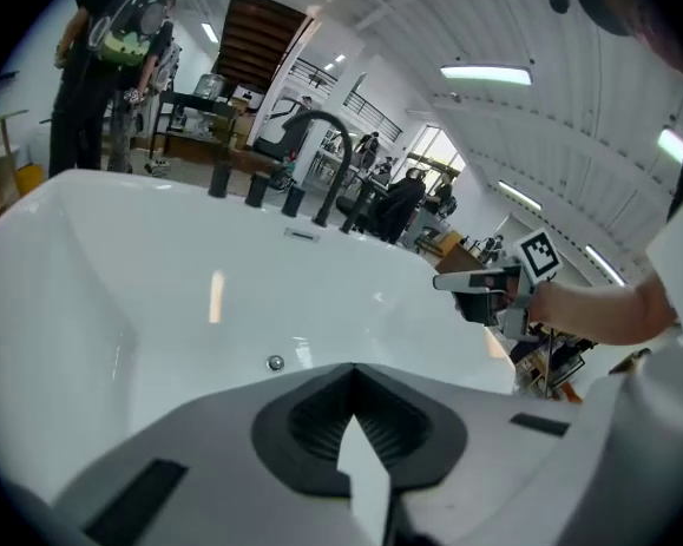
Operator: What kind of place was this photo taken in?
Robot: A large indoor workspace
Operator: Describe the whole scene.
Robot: A glossy white bathtub with a dark curved faucet fills much of the view, with part of a gripper in the foreground. On the right, an arm reaches in with another handheld device that has a black and white square marker on it. Behind the tub, people and equipment are spread around a large room with bright ceiling lights.
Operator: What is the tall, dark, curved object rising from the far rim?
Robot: It is a black faucet with a curved spout.
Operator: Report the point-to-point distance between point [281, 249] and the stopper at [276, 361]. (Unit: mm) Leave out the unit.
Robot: 388
